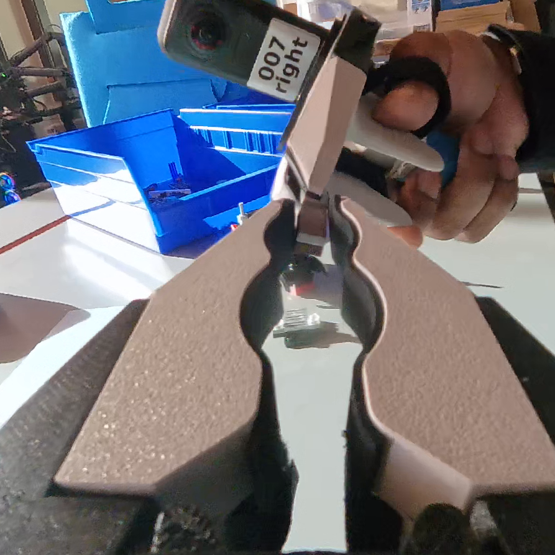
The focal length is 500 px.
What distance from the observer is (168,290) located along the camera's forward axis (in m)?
0.099

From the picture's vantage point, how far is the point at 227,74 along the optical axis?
0.270 meters

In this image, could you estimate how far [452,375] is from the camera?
78mm

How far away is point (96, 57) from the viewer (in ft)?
2.737

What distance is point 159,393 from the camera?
0.259ft

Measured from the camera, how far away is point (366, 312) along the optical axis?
9.9cm

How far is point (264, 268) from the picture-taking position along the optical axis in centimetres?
10.3

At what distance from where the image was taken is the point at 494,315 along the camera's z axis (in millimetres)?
89

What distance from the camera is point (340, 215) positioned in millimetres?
123
